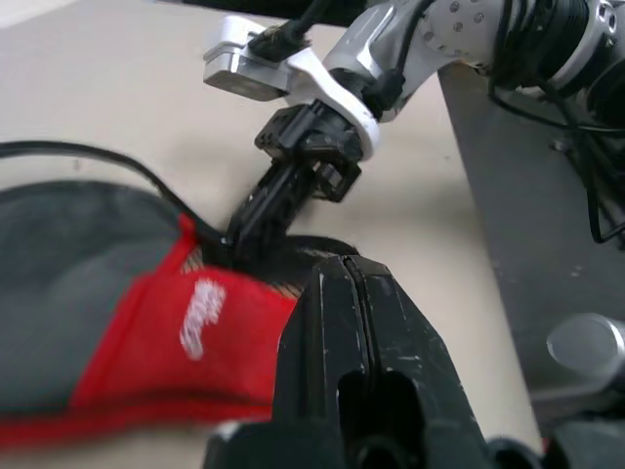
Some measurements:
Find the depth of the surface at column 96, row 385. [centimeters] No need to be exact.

18 cm

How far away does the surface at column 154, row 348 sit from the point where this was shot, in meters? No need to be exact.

0.18 m

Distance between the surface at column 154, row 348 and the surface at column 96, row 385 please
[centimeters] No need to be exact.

3 cm

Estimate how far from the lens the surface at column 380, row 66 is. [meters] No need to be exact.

0.23 m

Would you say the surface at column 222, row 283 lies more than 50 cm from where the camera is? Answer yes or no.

No

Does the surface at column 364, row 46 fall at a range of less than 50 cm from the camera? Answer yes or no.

Yes

